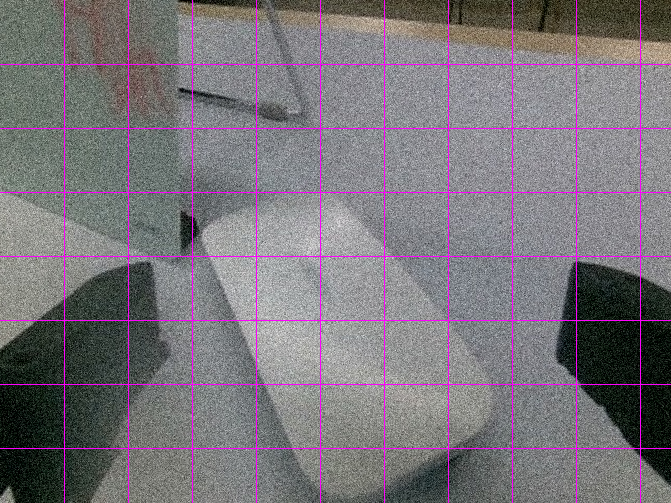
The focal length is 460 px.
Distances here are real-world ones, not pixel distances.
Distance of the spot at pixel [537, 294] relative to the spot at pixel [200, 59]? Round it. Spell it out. Thirty-six centimetres
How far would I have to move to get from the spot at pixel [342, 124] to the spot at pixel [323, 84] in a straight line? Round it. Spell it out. Seven centimetres
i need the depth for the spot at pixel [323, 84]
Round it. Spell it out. Thirty-five centimetres
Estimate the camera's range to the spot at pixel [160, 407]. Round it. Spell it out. Sixteen centimetres
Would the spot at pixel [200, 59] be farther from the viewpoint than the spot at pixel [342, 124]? Yes
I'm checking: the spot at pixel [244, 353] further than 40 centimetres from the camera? No
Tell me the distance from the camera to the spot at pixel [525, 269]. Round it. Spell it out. Twenty centimetres
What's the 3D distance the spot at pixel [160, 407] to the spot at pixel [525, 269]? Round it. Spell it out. Sixteen centimetres
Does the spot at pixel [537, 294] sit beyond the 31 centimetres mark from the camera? No
